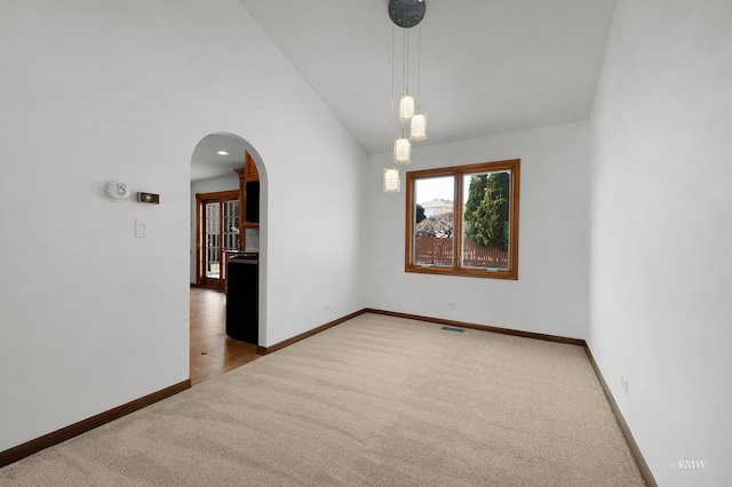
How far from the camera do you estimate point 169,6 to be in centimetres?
249

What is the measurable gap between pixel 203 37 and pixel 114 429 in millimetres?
3012

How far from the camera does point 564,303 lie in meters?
3.88

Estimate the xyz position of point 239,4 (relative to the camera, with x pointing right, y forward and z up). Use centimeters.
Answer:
(-119, 308, 226)

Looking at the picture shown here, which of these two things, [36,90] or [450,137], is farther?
[450,137]

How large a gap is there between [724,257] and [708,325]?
261 millimetres

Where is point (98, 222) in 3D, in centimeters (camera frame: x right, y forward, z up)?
(-173, 212, 14)

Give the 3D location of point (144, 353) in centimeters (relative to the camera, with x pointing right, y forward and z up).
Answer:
(-161, 238, -80)

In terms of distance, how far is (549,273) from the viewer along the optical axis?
3.95 metres

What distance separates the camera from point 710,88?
1168mm

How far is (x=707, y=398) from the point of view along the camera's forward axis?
1.15 m

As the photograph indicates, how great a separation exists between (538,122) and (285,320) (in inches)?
149

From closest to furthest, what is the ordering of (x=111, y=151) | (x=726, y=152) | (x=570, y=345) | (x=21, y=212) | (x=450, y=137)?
1. (x=726, y=152)
2. (x=21, y=212)
3. (x=111, y=151)
4. (x=570, y=345)
5. (x=450, y=137)

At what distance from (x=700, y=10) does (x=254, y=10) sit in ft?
10.9

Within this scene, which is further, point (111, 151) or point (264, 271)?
point (264, 271)

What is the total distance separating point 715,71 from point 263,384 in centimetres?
316

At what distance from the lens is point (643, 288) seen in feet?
5.92

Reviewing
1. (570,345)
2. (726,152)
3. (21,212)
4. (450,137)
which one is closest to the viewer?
(726,152)

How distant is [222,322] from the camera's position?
475cm

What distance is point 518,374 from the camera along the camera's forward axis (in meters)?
3.00

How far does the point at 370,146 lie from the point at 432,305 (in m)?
2.59

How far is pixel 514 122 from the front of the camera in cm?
400

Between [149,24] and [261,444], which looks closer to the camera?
[261,444]
